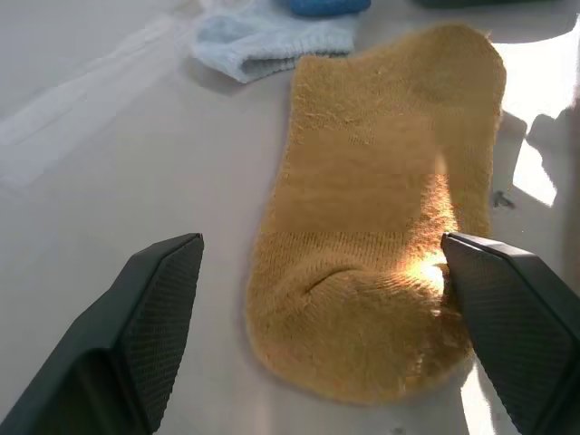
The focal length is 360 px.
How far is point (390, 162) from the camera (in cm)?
13.3
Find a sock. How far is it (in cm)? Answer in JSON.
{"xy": [353, 317], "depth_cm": 9.2}
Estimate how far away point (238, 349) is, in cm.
10.2
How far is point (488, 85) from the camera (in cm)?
14.7
